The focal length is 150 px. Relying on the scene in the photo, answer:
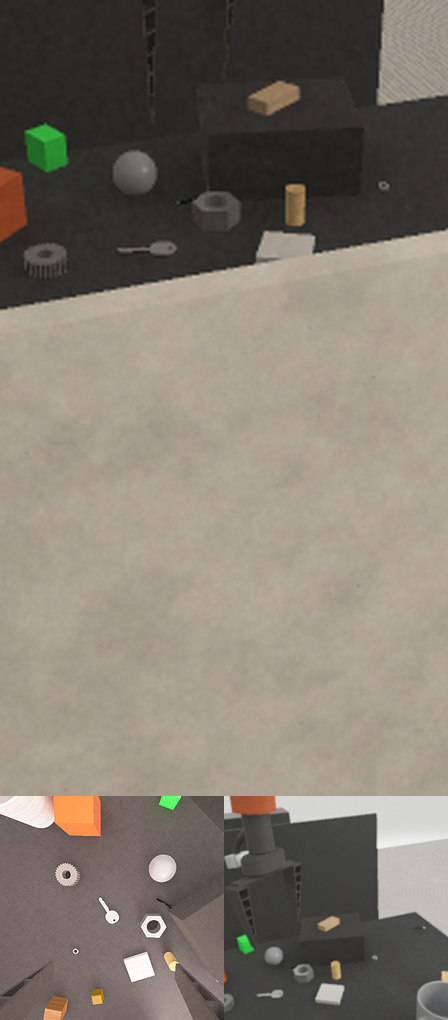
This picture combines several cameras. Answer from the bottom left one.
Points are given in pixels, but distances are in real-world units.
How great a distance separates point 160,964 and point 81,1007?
0.616 ft

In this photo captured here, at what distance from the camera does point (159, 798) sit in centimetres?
23.0

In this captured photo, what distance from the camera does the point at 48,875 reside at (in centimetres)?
27.0

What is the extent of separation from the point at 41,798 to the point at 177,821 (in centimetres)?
20.3

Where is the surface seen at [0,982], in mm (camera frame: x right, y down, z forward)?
(-225, 151, 317)

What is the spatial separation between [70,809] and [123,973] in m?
0.286

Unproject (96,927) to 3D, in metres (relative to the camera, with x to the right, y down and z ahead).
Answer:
(-0.028, 0.038, 0.277)

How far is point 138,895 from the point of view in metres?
0.259

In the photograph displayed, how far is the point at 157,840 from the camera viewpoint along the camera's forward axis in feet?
0.790

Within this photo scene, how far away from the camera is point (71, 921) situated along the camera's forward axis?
28.0 cm

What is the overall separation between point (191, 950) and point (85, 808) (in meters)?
0.292

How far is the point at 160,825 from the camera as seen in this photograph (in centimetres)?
23.7

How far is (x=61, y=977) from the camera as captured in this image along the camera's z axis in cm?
30.2

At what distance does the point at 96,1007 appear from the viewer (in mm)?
306

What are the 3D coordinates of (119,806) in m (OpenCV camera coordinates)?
(0.013, -0.166, 0.239)

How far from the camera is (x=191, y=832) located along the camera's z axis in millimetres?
233
